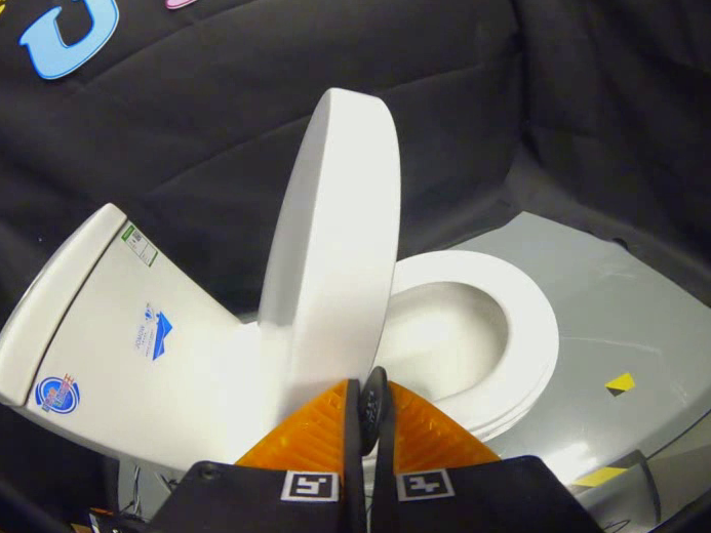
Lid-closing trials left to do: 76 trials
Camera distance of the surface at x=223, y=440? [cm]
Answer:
34.2 centimeters.
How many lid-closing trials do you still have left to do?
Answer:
I have 76 trials left to do.
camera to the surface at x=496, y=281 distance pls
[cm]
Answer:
42.6 centimeters.
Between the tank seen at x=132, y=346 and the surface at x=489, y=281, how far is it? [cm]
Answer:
45.0 centimeters.
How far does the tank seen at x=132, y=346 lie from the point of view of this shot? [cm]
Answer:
29.7 centimeters.
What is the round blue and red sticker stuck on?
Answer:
The round sticker is on the white toilet tank.
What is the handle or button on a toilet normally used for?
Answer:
It is normally used to flush the toilet.
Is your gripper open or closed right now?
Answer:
My gripper is closed, with its two fingertips together.
